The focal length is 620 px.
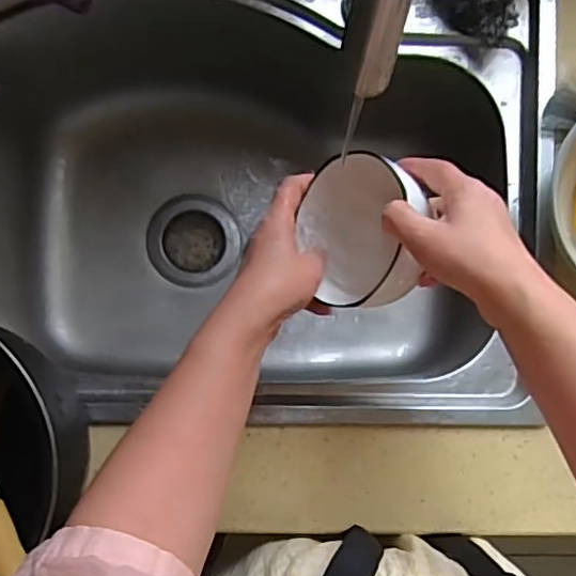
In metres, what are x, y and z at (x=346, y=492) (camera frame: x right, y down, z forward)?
(0.053, 0.185, 0.532)

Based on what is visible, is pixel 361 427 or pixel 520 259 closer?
pixel 520 259

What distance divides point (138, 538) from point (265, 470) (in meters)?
0.232

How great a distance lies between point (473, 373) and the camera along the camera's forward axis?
22.33 inches

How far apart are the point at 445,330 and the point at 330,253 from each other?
0.827 feet

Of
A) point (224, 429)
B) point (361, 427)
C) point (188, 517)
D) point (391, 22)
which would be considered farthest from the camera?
point (361, 427)

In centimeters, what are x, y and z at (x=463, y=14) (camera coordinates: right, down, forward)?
(15.6, -23.4, 59.5)

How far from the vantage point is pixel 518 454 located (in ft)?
1.769

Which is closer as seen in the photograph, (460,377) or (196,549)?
(196,549)

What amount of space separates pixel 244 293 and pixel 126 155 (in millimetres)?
396

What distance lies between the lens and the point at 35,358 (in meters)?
0.492

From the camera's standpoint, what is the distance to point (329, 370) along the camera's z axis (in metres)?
0.735

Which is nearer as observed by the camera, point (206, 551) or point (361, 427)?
point (206, 551)

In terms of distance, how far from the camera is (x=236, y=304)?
408 millimetres

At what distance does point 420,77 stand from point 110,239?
381 millimetres

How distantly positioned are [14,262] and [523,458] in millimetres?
560

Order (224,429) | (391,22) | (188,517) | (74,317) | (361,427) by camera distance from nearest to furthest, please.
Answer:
(391,22) < (188,517) < (224,429) < (361,427) < (74,317)

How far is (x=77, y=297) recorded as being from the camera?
732mm

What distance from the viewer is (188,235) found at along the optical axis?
77.2 centimetres

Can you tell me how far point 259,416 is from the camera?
1.741 feet

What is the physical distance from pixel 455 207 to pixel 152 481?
25.3cm

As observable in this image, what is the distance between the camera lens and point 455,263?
1.262 ft

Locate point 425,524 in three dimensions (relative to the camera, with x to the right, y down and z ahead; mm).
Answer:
(125, 213, 524)
